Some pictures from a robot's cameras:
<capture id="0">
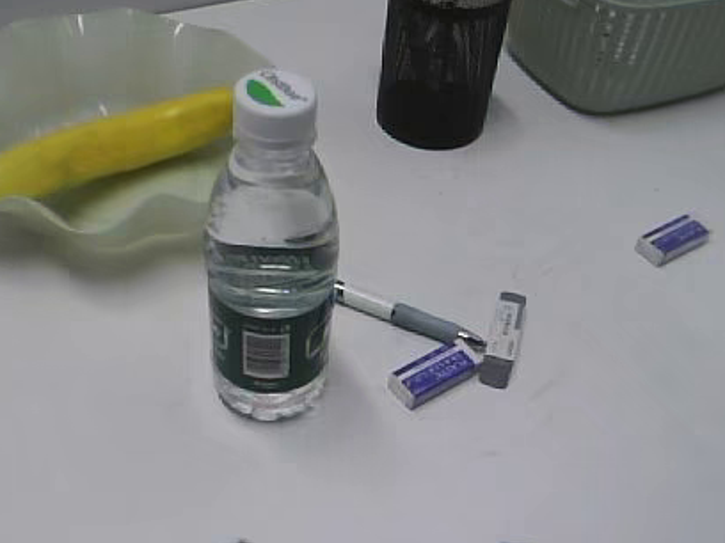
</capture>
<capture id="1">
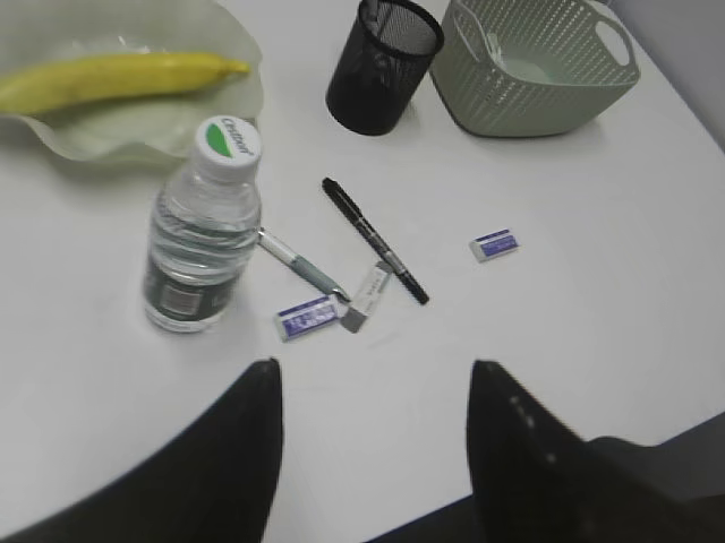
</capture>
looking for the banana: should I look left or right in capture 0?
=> left
